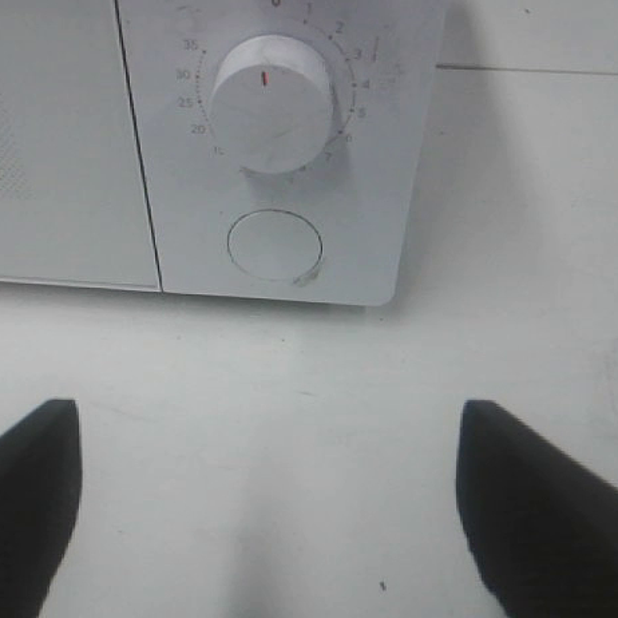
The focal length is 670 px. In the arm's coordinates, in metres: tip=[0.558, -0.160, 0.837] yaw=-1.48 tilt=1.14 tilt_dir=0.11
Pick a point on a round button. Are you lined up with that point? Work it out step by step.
Round button: at (273, 245)
Where the gripper would land if it went straight down: below the picture
Offset right in the picture ≈ 0.001 m
Offset up in the picture ≈ 0.119 m
Picture right, in the arm's axes = (cos(yaw), sin(yaw)) = (cos(-1.48), sin(-1.48)) = (0.091, -0.996)
Picture up, in the arm's axes = (-sin(yaw), cos(yaw)) = (0.996, 0.091)
Move = offset right * picture right + offset up * picture up = 0.001 * (0.091, -0.996) + 0.119 * (0.996, 0.091) = (0.119, 0.010) m
New position = tip + move = (0.558, -0.160) + (0.119, 0.010) = (0.677, -0.150) m
Distance to move = sqrt(0.119^2 + 0.010^2) = 0.119 m
Lined up (within 0.02 m)? 0.119 >= 0.02, so no
